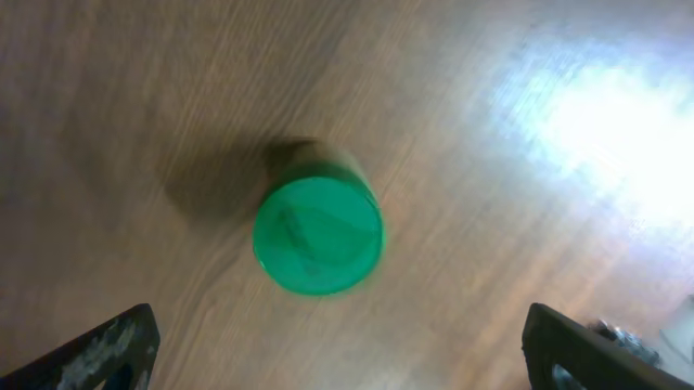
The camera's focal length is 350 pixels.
How far should the hand move laterally to line up with the upright green-lidded jar seen at (317, 237)? I need it in m.
-> 0.013 metres left
The upright green-lidded jar seen at (317, 237) — how far ahead of the fingertips along the approach axis?
a: 0.140 metres
b: 0.076 metres
-> b
